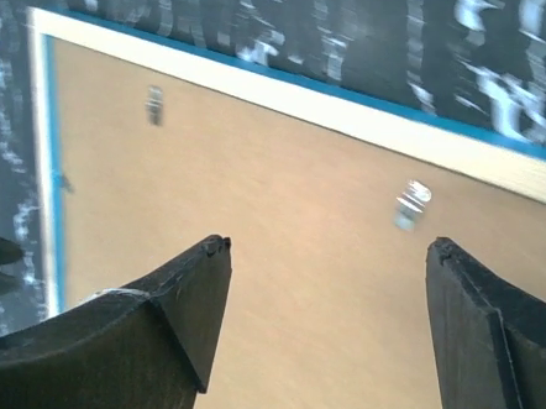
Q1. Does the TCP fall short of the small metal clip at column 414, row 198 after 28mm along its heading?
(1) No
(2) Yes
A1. 2

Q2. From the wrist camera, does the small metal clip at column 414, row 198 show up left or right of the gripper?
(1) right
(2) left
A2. 1

